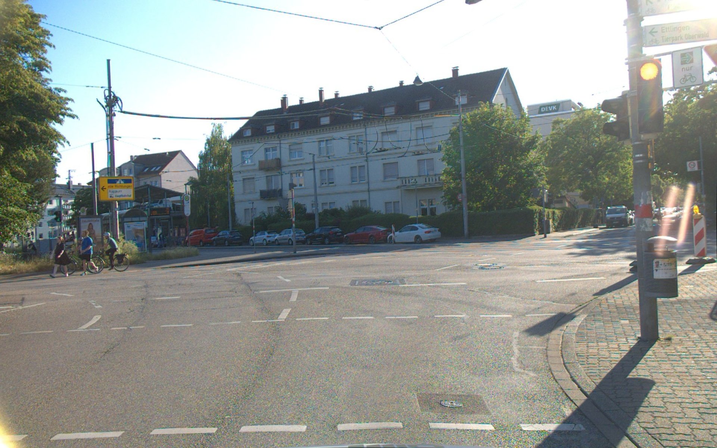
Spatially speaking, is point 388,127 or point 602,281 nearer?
point 602,281

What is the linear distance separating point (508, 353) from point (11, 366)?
5702mm

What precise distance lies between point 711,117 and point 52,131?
41.6m

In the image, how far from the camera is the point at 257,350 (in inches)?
283

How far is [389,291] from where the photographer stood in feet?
40.1

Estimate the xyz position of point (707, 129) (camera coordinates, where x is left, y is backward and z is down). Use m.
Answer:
(-23.25, -40.88, -5.88)

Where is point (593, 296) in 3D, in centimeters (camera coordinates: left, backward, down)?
(-409, -1075, 130)

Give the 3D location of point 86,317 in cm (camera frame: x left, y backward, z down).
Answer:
(492, -1068, 163)

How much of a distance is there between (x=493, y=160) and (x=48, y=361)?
43762 mm

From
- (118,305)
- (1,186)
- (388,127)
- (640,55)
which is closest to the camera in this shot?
(640,55)

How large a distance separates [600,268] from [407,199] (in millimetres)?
54552

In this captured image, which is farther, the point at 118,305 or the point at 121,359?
the point at 118,305

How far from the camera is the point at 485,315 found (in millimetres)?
9295

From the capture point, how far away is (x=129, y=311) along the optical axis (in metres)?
11.1

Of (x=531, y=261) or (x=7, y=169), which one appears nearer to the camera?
(x=531, y=261)

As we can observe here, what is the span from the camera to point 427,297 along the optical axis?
1135cm

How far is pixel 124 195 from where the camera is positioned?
3245 centimetres

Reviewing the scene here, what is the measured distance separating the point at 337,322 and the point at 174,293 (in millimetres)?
6165

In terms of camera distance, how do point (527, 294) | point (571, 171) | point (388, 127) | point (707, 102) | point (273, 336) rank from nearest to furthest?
point (273, 336), point (527, 294), point (707, 102), point (388, 127), point (571, 171)

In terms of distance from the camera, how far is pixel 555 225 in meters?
50.4

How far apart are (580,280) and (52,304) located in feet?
37.5

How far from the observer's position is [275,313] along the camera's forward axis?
10.1 m

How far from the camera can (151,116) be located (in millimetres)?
32051
